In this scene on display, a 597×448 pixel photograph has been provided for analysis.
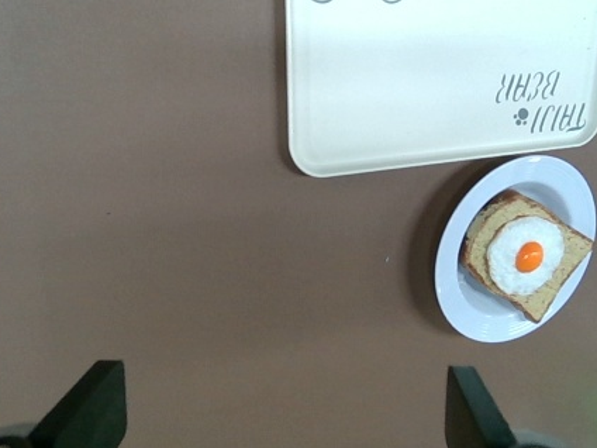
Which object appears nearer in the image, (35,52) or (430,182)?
(35,52)

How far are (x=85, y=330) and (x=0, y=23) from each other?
0.259 meters

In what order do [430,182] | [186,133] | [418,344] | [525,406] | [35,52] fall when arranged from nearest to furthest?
[35,52] < [186,133] < [430,182] < [418,344] < [525,406]

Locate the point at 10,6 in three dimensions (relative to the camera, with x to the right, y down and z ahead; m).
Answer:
(-0.207, -0.157, 0.389)

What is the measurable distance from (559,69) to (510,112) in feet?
0.244

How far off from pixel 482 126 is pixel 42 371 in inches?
18.81

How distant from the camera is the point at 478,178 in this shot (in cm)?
58.0

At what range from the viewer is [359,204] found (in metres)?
0.542

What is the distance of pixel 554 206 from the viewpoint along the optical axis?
60.4cm

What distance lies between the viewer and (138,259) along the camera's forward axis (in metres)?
0.485

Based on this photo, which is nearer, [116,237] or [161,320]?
[116,237]

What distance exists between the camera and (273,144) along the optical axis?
491mm

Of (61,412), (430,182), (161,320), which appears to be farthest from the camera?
(430,182)

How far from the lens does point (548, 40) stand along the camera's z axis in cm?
54.9

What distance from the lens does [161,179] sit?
468 mm

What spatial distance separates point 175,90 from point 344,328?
301 mm

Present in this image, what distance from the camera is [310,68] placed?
0.475 meters

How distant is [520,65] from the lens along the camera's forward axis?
0.548 metres

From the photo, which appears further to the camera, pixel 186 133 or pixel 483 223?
pixel 483 223

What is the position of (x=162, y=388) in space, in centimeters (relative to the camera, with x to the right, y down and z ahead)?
(-12.9, 15.5, 53.5)

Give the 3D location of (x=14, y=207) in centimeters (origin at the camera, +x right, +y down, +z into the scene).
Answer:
(-22.3, -1.3, 43.7)

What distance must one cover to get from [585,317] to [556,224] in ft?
0.665

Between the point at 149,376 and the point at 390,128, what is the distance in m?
0.327
